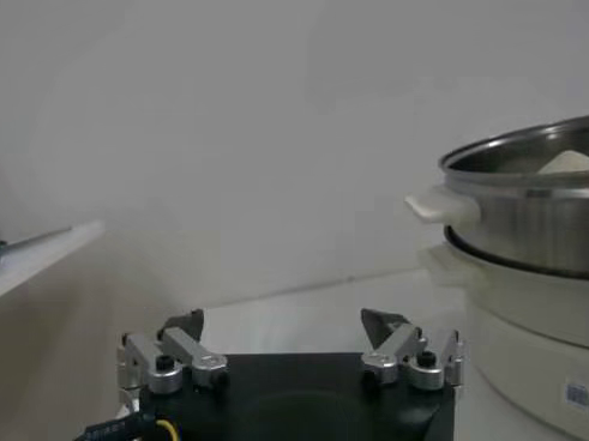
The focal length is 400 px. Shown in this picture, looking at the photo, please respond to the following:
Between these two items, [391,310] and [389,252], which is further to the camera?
[389,252]

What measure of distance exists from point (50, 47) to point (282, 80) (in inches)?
15.48

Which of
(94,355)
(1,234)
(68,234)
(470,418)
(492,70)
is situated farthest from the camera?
(94,355)

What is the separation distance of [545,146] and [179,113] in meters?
0.520

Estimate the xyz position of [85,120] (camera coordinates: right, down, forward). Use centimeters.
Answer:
(-36.1, -17.3, 65.3)

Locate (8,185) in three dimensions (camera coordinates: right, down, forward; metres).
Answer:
(-0.524, -0.065, 0.679)

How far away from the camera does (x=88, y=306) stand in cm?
73.4

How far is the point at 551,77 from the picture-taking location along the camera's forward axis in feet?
2.071

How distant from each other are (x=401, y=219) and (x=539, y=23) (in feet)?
1.152

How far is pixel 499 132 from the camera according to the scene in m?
0.654

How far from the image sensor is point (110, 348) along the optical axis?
2.479 feet

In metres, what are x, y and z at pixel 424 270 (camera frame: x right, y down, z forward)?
(0.218, 0.084, 0.687)

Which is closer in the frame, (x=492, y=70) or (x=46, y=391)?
(x=492, y=70)

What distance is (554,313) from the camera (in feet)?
0.976

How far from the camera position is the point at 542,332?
313mm

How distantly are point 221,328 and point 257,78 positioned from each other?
0.409m

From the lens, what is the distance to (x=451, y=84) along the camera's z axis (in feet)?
2.090

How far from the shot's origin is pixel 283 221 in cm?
69.1

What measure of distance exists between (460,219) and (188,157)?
472mm

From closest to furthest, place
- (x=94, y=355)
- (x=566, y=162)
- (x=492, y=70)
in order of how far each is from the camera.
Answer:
(x=566, y=162) → (x=492, y=70) → (x=94, y=355)

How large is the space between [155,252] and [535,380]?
1.942ft

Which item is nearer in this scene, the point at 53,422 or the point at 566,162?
the point at 566,162

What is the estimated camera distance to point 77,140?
0.661 metres
